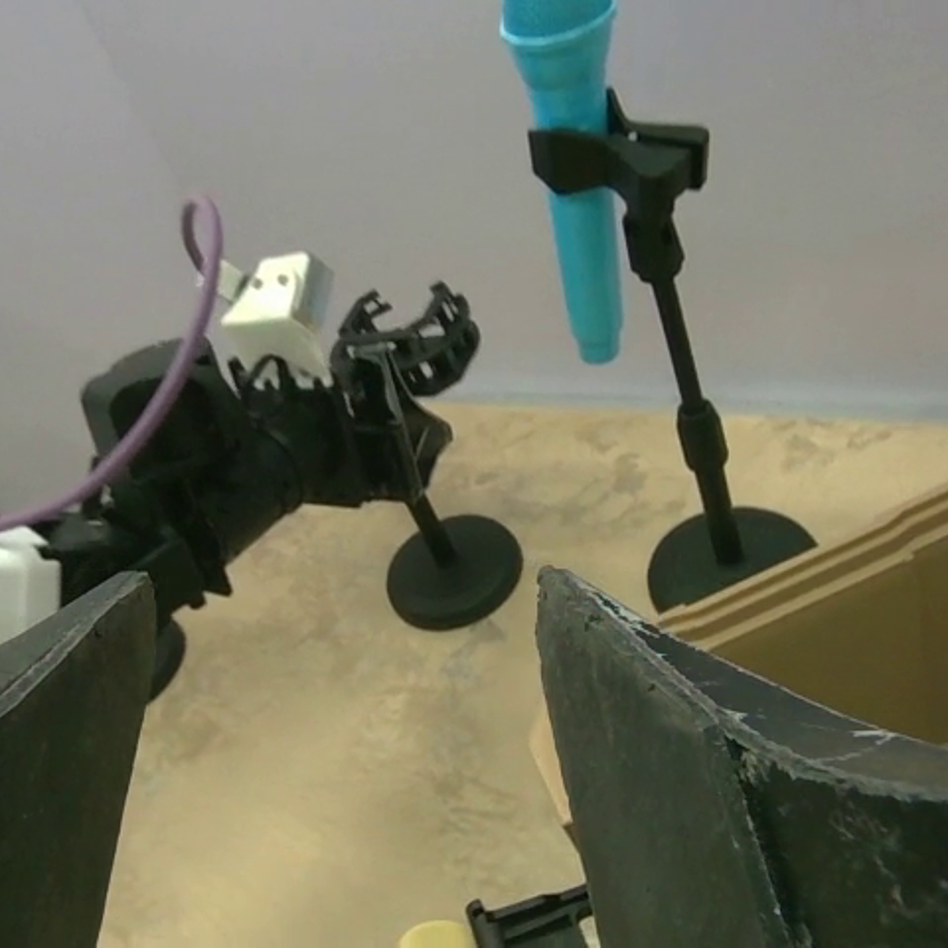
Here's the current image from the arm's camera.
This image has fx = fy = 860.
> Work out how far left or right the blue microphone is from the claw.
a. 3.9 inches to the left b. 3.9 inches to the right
b
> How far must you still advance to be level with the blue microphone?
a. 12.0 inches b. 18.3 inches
a
